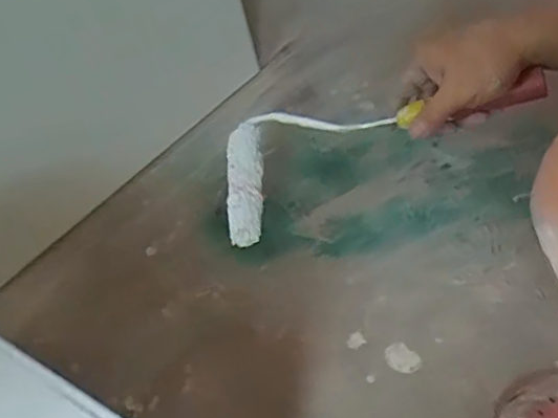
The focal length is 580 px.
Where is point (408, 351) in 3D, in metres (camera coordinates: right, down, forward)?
(0.139, 0.154, 0.625)

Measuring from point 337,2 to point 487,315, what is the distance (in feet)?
2.609

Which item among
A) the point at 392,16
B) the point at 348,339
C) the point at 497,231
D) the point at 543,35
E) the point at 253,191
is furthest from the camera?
the point at 392,16

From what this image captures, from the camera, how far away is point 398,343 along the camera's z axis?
2.073ft

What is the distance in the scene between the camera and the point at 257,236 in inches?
22.59

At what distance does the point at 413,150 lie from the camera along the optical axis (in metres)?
0.822

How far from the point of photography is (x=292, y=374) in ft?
1.988

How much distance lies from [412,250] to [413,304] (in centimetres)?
8.0

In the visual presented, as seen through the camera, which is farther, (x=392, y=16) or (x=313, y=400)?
(x=392, y=16)

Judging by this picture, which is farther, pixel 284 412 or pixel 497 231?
pixel 497 231

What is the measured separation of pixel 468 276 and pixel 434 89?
11.27 inches

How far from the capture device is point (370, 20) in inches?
47.99

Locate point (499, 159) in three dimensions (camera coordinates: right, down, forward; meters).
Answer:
(0.313, -0.070, 0.815)

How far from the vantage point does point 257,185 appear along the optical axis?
57.9cm

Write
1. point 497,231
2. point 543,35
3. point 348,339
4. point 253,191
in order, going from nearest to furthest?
point 543,35
point 253,191
point 348,339
point 497,231

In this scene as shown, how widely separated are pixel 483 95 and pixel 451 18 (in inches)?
36.98

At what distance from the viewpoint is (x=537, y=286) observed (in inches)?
26.06

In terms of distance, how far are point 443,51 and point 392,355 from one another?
12.94 inches

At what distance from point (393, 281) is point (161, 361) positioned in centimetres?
27.9

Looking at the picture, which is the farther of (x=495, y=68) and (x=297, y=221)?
(x=297, y=221)

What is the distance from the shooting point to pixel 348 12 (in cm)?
121.7

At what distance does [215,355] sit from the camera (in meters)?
0.629

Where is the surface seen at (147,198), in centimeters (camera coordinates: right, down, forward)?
(-17.5, -1.4, 78.8)
